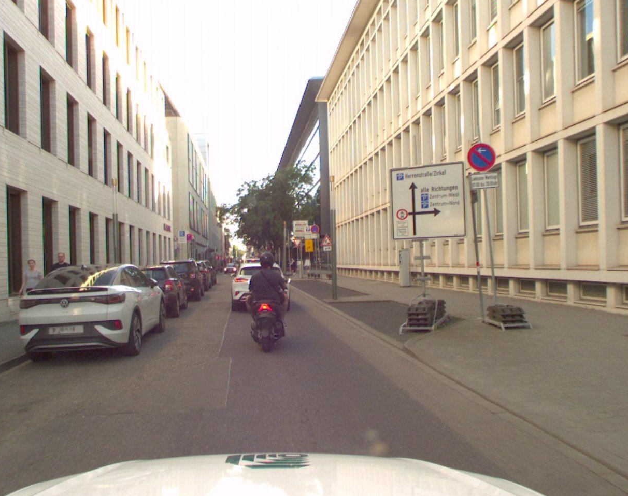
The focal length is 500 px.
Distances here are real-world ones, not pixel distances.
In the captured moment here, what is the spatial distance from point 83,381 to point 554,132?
11.7 meters

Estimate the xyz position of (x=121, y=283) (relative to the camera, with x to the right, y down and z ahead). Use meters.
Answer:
(-3.20, 0.58, 7.94)

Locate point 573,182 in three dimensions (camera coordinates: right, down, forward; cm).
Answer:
(589, -149, 1245)

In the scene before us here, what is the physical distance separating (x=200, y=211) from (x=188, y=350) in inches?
2580

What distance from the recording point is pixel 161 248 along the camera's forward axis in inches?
1481

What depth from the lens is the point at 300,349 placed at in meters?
8.81

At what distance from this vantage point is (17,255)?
13699mm

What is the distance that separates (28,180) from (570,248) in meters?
14.5

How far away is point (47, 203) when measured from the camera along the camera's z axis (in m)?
16.2

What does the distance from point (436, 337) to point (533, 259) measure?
5670 millimetres

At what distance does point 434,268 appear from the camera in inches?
804

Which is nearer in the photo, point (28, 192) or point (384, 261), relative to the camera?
point (28, 192)

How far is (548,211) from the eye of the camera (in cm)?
1363

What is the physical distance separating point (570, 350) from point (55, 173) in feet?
51.0

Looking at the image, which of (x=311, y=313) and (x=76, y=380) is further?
(x=311, y=313)

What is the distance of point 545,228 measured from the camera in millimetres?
13678

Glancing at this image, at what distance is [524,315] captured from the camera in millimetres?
11497

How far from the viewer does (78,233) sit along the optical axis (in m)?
18.6

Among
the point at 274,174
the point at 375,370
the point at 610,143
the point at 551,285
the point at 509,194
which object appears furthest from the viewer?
the point at 274,174

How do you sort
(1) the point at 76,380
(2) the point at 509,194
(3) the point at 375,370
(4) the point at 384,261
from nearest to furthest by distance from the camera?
(1) the point at 76,380, (3) the point at 375,370, (2) the point at 509,194, (4) the point at 384,261

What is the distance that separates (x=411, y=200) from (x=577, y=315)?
411 cm

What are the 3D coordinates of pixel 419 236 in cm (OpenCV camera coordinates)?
(224, -24, 1142)
